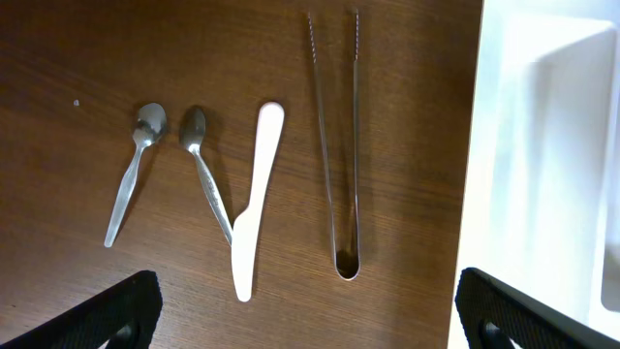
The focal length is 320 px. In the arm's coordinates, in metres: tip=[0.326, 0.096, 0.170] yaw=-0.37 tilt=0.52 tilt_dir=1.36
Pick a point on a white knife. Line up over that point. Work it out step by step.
White knife: at (246, 226)
Where the gripper would land: (327, 226)
Gap right in the picture: about -0.071 m
Gap up in the picture: about -0.002 m
Picture right, in the arm's axes = (cos(yaw), sin(yaw)) = (cos(-0.37), sin(-0.37)) = (0.932, -0.362)
Picture up, in the arm's axes = (-sin(yaw), cos(yaw)) = (0.362, 0.932)
Move = gap right * picture right + gap up * picture up = -0.071 * (0.932, -0.362) + (-0.002) * (0.362, 0.932) = (-0.067, 0.024) m
Goal = tip + move = (0.326, 0.096) + (-0.067, 0.024) = (0.259, 0.120) m
Length of the move = sqrt((-0.067)^2 + 0.024^2) = 0.071 m
Lined up before moving (within 0.02 m)? 0.071 >= 0.02, so no
